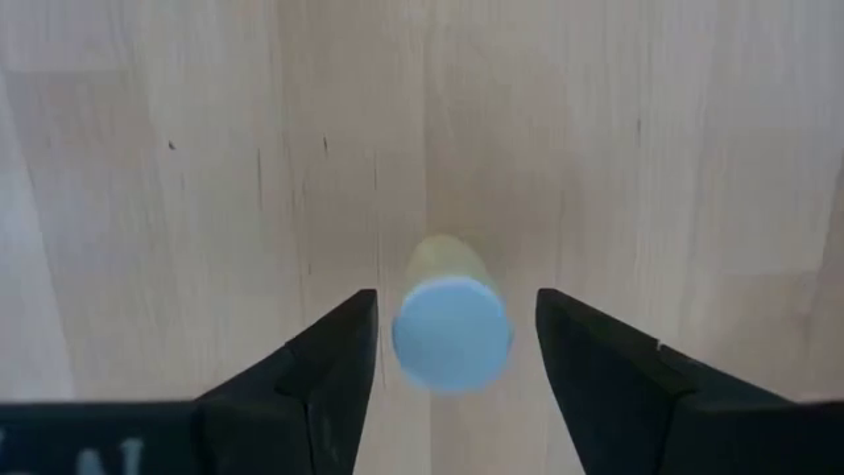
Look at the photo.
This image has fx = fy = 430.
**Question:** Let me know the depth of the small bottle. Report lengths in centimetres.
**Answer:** 9.9 centimetres

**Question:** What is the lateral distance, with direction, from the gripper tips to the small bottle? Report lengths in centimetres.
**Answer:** 0.4 centimetres to the left

